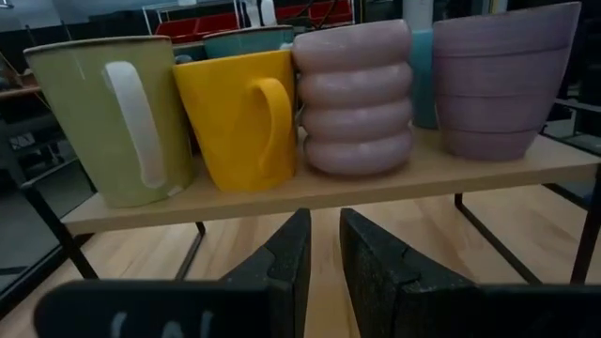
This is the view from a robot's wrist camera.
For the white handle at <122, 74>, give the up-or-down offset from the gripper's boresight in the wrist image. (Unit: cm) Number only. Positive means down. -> -5
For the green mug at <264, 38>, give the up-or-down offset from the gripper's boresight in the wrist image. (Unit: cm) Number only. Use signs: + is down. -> -8
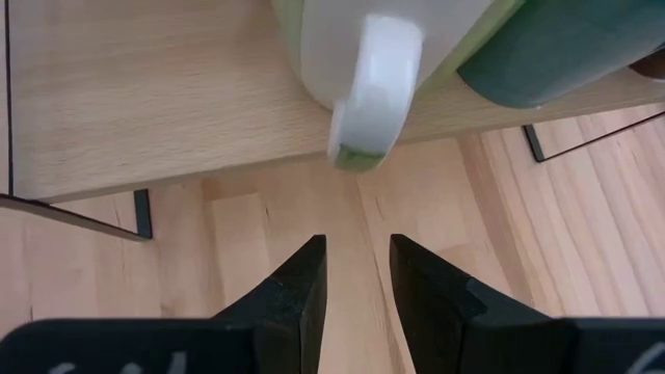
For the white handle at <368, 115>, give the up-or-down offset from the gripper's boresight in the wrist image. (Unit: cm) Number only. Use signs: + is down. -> -4
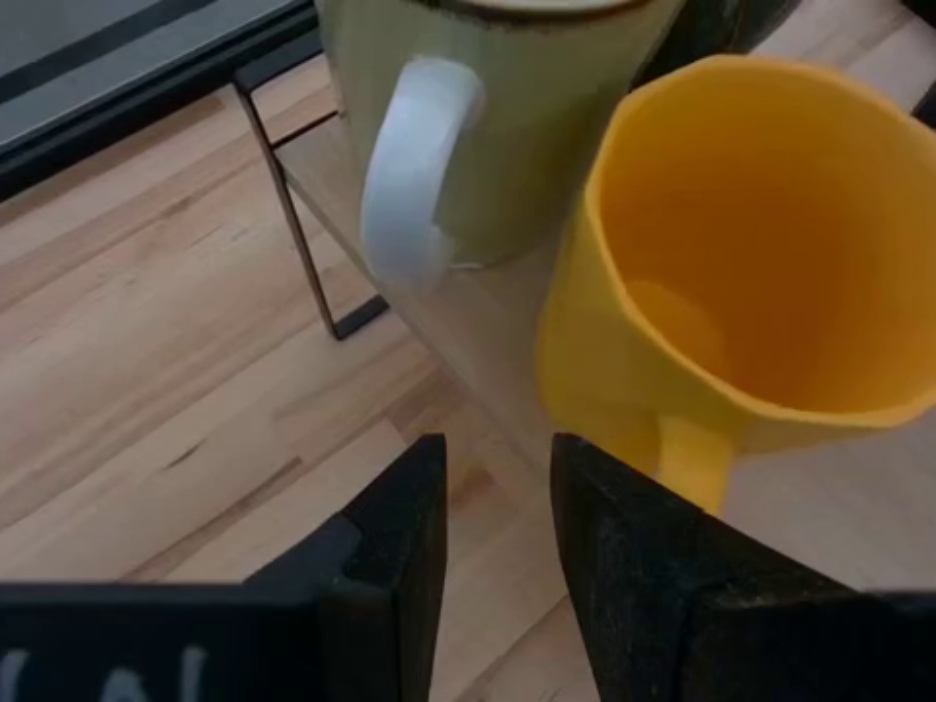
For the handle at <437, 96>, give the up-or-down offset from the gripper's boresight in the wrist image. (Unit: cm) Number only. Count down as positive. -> -6
